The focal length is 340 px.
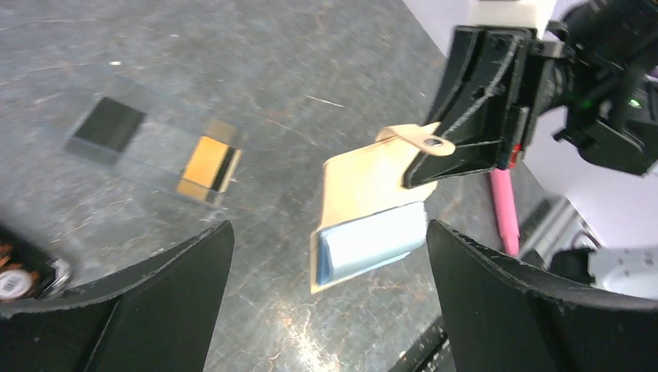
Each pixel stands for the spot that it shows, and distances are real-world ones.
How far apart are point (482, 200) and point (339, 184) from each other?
516 mm

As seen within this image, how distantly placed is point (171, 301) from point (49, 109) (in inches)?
17.58

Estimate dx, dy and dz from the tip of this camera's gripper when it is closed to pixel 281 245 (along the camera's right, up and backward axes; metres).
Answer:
(-0.070, -0.060, -0.305)

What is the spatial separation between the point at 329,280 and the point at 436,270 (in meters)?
0.149

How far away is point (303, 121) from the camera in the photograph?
54.5cm

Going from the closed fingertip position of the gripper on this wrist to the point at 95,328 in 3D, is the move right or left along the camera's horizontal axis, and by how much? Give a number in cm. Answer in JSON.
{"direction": "left", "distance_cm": 4.3}

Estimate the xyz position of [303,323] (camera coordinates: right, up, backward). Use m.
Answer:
(-0.039, -0.174, -0.427)

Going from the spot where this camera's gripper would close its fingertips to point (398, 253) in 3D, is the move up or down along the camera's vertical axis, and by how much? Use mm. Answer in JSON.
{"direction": "down", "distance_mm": 37}

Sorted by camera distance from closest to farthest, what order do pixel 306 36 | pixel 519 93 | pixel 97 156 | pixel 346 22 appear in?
pixel 519 93 < pixel 97 156 < pixel 306 36 < pixel 346 22

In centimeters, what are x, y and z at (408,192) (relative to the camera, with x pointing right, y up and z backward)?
(5.7, -0.4, -25.8)

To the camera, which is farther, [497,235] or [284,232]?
[497,235]

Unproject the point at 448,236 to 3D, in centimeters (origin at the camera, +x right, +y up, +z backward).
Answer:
(4.2, -1.8, -12.5)

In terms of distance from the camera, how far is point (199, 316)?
110mm

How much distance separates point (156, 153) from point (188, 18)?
0.799 ft

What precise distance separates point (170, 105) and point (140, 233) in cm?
18.3

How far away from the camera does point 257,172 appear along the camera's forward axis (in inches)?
18.86

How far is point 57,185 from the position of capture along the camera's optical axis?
374 millimetres

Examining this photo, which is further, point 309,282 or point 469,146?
point 309,282

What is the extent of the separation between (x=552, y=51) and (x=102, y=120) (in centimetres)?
47.9

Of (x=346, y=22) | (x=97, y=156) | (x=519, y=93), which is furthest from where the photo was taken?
(x=346, y=22)

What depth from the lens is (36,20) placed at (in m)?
0.432

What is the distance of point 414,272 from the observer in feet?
1.717

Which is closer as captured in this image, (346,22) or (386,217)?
(386,217)

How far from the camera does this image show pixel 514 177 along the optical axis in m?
0.720

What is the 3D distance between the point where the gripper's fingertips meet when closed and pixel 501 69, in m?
0.168

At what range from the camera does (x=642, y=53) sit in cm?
24.8

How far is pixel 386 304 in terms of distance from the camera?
1.588 ft
